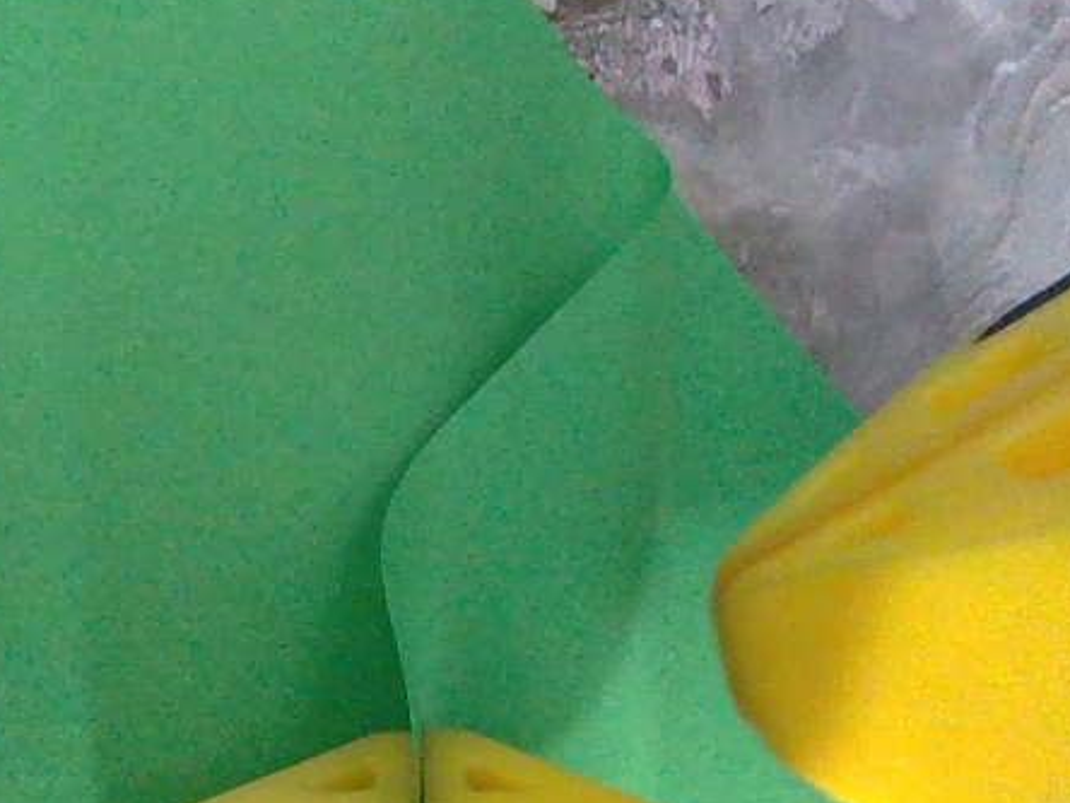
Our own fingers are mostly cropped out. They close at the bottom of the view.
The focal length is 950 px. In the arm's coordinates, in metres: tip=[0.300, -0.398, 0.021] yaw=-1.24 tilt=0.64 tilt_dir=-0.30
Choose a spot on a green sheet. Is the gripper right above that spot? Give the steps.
Green sheet: at (87, 206)
Going straight down, the gripper lands at: (415, 786)
Error right in the picture: about -0.032 m
Error up in the picture: about 0.053 m
Picture right, in the arm's axes = (cos(yaw), sin(yaw)) = (cos(-1.24), sin(-1.24)) = (0.325, -0.946)
Picture up, in the arm's axes = (-sin(yaw), cos(yaw)) = (0.946, 0.325)
Move = error right * picture right + error up * picture up = -0.032 * (0.325, -0.946) + 0.053 * (0.946, 0.325) = (0.040, 0.047) m
New position = tip + move = (0.300, -0.398) + (0.040, 0.047) = (0.340, -0.351) m
Length of the move = sqrt(0.040^2 + 0.047^2) = 0.062 m
Lined up (within 0.02 m)? 0.062 >= 0.02, so no
